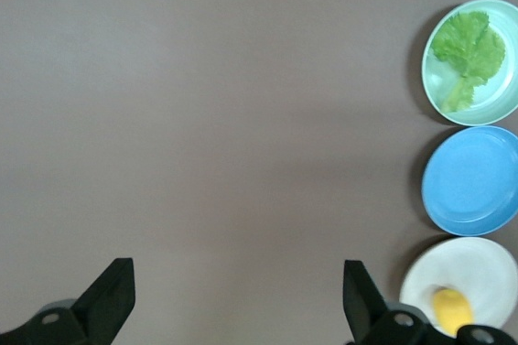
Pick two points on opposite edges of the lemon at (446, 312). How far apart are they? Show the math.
True size ~ 6.5 cm
Endpoints: (434, 316), (470, 305)
Size in pixels = sqrt((470 - 434)**2 + (316 - 305)**2) = 38 px
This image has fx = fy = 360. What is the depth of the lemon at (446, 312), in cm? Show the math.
Distance from the camera = focal length * true size / size in pixels = 360 * 6.5 / 38 = 61.6 cm
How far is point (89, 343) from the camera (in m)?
0.087
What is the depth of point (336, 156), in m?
0.598
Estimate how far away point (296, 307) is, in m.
0.649
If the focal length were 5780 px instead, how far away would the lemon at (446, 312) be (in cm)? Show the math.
Distance from the camera = focal length * true size / size in pixels = 5780 * 6.5 / 38 = 988.7 cm
